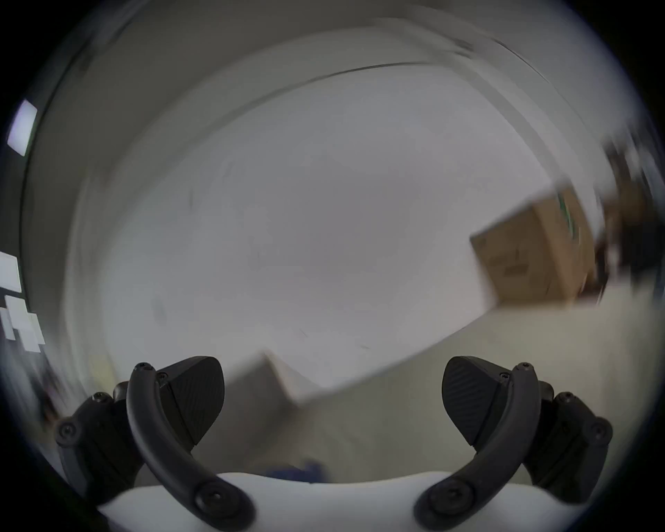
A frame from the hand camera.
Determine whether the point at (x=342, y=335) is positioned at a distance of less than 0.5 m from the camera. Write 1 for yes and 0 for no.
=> 0
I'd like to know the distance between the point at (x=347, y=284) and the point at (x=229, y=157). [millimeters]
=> 1753 mm.
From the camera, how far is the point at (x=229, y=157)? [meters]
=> 1.646 m.
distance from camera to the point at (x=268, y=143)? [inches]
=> 61.4 in.
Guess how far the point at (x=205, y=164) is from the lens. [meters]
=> 1.722 m.
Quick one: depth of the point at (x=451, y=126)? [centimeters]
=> 123.0 cm.
